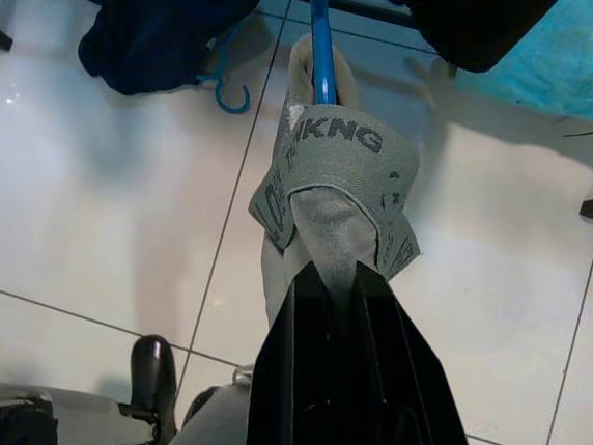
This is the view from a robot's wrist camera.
Q: Which is the closer of the two, point [31, 278] or the point at [335, 173]?
A: the point at [335, 173]
Q: Camera distance of point [146, 333]?
A: 0.680 m
Q: Let me know the depth of point [205, 58].
A: 0.676 m
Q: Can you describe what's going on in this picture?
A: Black gripper jaws reach in from the bottom, over a grey fabric item with dark lettering on its band and a blue rod-like piece at its far end. Below is a pale tiled floor with dark grout lines. Near the top there is dark blue fabric with a blue hook beside it, and a bright turquoise surface sits in the upper right corner.
Q: Is the distance from the camera to point [573, 284] greater than the distance to point [393, 173]?
A: yes
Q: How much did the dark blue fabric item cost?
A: The photo can't tell me its price.
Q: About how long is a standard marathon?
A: About 42.2 kilometres, or 26.2 miles.
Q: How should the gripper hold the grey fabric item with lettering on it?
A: Pinch a good fold of the cloth firmly and lift slowly so it doesn't slip or snag on the blue piece.
